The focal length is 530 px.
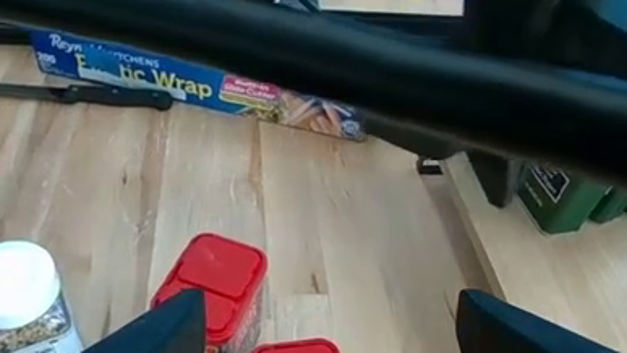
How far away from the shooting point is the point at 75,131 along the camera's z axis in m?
0.484

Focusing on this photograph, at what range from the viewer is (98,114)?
50.6 centimetres

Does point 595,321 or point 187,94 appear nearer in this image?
point 595,321

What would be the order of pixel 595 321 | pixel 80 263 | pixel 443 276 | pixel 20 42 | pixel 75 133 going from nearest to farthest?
pixel 595 321
pixel 80 263
pixel 443 276
pixel 75 133
pixel 20 42

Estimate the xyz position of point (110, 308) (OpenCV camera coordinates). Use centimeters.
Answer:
(-14.1, 9.2, 35.0)

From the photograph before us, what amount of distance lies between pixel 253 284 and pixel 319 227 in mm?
150

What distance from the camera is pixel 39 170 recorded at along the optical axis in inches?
17.36

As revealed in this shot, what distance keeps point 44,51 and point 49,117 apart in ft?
0.267

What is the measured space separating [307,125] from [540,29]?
28.8 centimetres

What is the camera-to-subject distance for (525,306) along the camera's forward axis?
1.122ft

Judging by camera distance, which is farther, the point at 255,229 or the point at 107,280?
the point at 255,229

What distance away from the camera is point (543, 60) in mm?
260

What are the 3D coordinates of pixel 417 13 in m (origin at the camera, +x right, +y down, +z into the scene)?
(0.133, -0.209, 0.706)

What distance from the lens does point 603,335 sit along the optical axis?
1.091ft

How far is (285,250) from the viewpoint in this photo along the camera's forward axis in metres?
0.408

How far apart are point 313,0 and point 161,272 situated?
1.377ft

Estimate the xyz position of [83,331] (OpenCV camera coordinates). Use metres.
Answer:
(-0.154, 0.103, 0.335)

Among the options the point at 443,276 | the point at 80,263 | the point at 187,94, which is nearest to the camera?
the point at 80,263

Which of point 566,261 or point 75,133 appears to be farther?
point 75,133

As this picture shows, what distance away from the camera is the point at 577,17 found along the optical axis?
0.243 meters

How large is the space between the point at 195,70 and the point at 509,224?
0.313 metres

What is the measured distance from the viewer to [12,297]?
0.232 metres

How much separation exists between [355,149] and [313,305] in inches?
7.29
